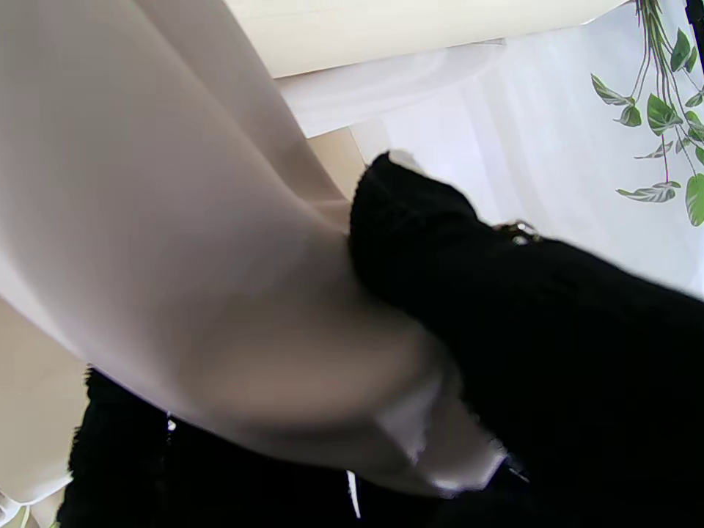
How far does the surface at (461, 20) lie from the point of view of this shot? 49.4 centimetres
How far does the surface at (644, 246) lie from the point of view of this shot? 69.5 centimetres
How far does the surface at (556, 31) lie from the point of view of this shot? 69.0 centimetres
How far does the surface at (21, 427) lie from the point of view of this shot? 31.9 centimetres
How far does the surface at (290, 91) lie from the point of view of this shot? 45.2 centimetres
How far does the surface at (606, 245) lie from the point of view of this shot? 67.0 centimetres
Determine the distance from the surface at (556, 31) to the surface at (606, 245). 36.8 centimetres
